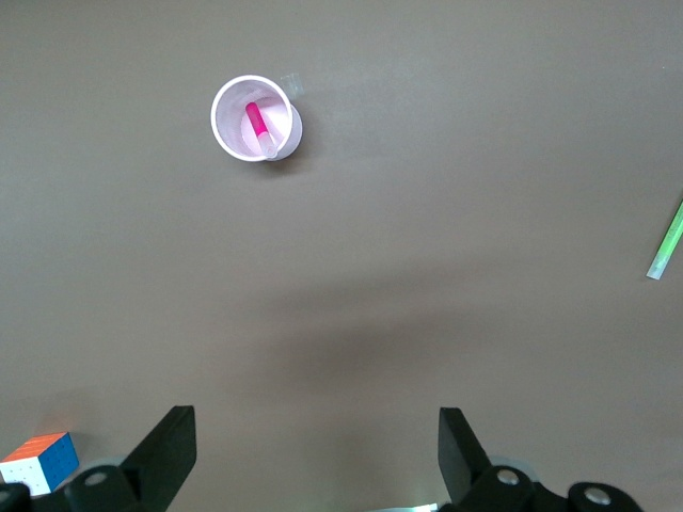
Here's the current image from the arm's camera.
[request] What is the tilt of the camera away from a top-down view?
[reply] 11 deg.
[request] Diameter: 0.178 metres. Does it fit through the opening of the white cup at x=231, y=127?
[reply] Nope.
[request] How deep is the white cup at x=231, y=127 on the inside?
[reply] 0.094 metres.
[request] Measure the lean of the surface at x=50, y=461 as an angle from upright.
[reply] 1 deg.
